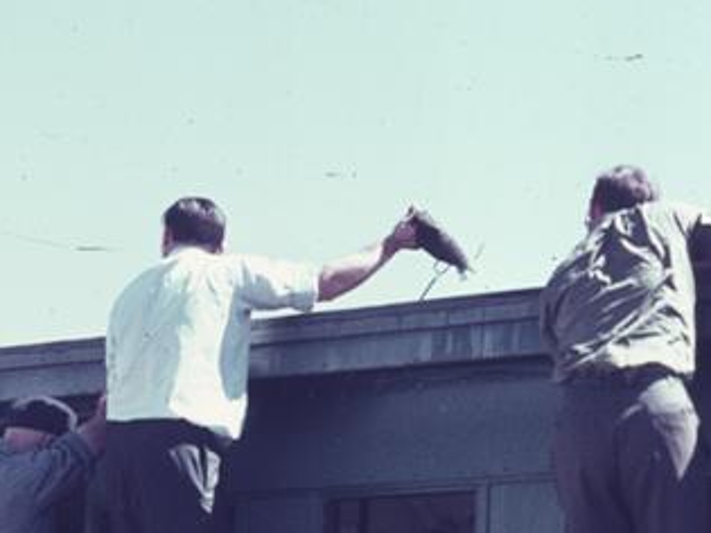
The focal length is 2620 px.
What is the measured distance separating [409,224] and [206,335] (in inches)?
29.5

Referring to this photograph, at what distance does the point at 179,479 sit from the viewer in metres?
8.46

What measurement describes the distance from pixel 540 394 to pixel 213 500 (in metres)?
1.15

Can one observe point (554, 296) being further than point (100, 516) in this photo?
No

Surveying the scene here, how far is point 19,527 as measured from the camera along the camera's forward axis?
28.9ft

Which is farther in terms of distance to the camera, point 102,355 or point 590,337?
point 102,355

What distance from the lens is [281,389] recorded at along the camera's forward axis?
29.8ft

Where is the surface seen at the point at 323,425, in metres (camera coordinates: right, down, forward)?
(-0.11, 0.54, 8.97)

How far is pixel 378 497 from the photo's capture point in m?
8.83

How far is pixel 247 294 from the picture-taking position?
8583 mm

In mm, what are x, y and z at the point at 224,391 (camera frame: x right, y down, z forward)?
(-426, 409, 8573)

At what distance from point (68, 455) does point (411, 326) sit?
4.12ft

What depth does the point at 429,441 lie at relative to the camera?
868cm

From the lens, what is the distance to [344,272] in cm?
849

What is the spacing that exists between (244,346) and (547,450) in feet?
3.51

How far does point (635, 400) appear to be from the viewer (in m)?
7.57

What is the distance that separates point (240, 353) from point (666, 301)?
65.0 inches

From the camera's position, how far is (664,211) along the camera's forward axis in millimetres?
7743

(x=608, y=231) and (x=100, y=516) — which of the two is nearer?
(x=608, y=231)

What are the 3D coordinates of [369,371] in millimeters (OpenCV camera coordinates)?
(45, 348, 8707)

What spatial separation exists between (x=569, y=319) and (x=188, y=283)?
1.43 m
